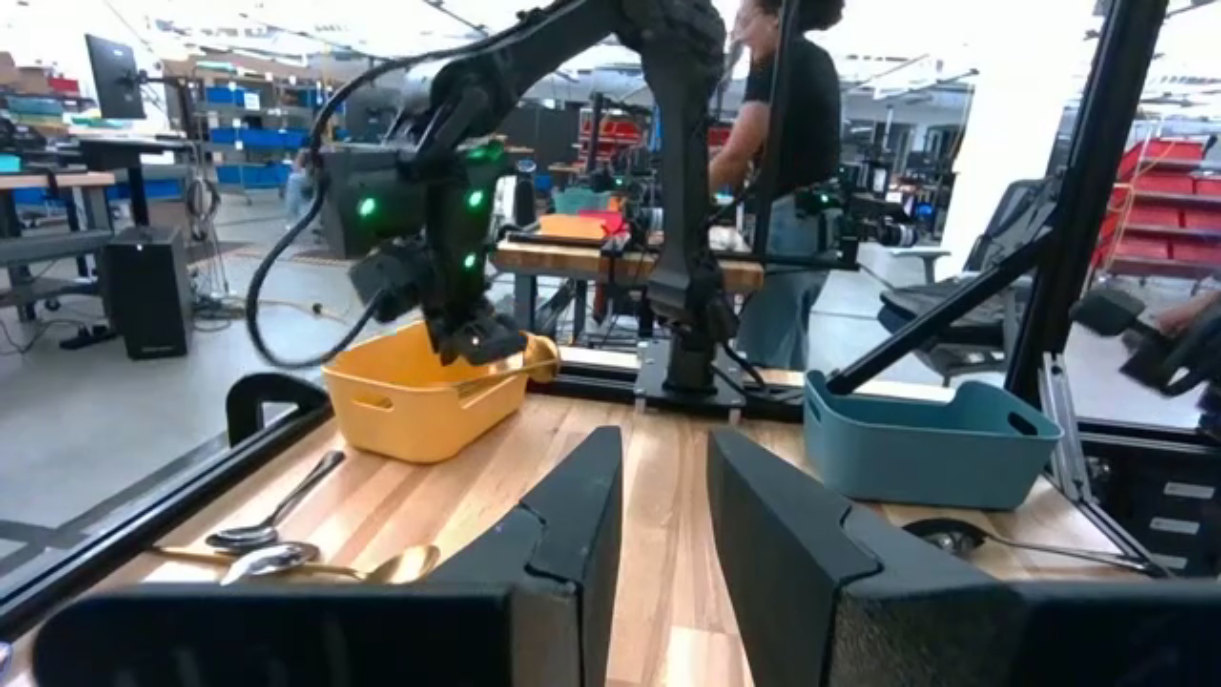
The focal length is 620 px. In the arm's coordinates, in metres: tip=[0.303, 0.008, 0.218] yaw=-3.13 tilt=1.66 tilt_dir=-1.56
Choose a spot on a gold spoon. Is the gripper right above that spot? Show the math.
Gold spoon: at (413, 560)
Going straight down, the gripper lands: below the picture
Gap right in the picture ≈ -0.130 m
Gap up in the picture ≈ 0.260 m
Picture right, in the arm's axes = (cos(yaw), sin(yaw)) = (cos(-3.13), sin(-3.13)) = (-1.000, -0.012)
Picture up, in the arm's axes = (-sin(yaw), cos(yaw)) = (0.012, -1.000)
Move = gap right × picture right + gap up × picture up = -0.130 × (-1.000, -0.012) + 0.260 × (0.012, -1.000) = (0.133, -0.258) m
Target = tip + move = (0.303, 0.008) + (0.133, -0.258) = (0.436, -0.250) m
Distance to move = √(0.133² + (-0.258)²) = 0.290 m
Lined up (within 0.02 m)? 0.290 ≥ 0.02, so no
